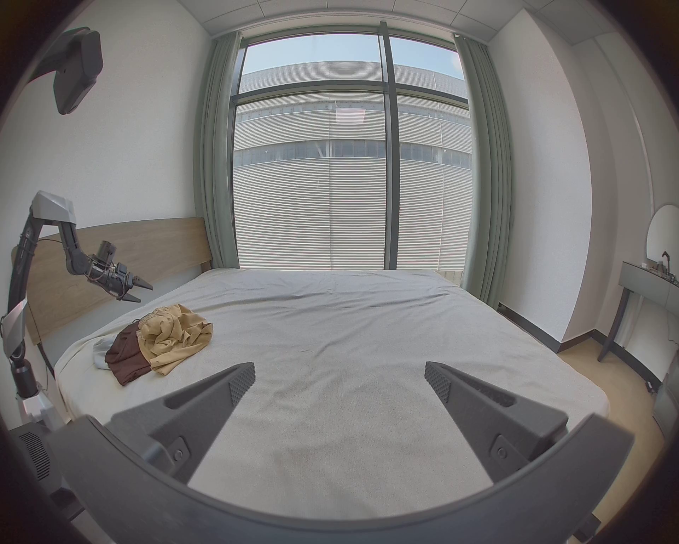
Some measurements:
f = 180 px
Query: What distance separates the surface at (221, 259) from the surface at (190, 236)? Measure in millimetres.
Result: 343
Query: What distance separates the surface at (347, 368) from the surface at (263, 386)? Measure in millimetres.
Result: 227
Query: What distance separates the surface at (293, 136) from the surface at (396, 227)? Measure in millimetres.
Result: 1177
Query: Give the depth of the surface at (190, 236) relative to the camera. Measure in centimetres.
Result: 123.0
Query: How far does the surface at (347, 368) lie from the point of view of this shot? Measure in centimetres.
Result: 46.7
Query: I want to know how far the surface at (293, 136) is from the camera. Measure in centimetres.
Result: 134.6
